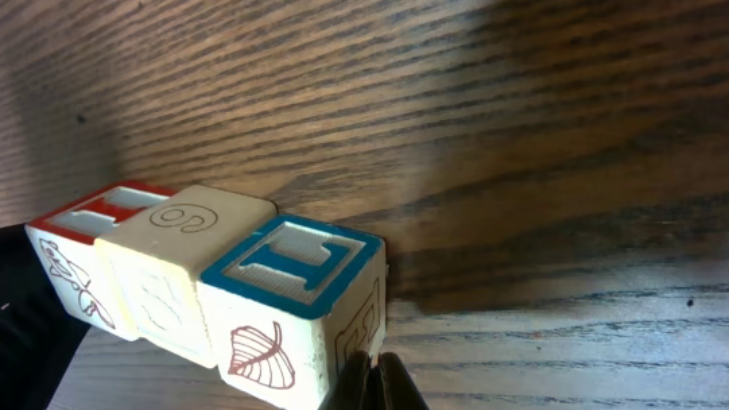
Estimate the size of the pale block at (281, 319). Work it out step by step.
Actual span ≈ 4.6 cm
Endpoints: (223, 378), (367, 234)
Span in the image = sqrt((367 - 223)^2 + (378 - 234)^2) = 204 px
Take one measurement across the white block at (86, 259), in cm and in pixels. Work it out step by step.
Actual span ≈ 3.7 cm
Endpoints: (73, 315), (104, 188)
Span in the image = sqrt((104 - 73)^2 + (315 - 188)^2) = 131 px
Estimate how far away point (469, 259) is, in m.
0.093
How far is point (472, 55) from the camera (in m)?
0.074
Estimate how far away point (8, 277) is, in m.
0.116
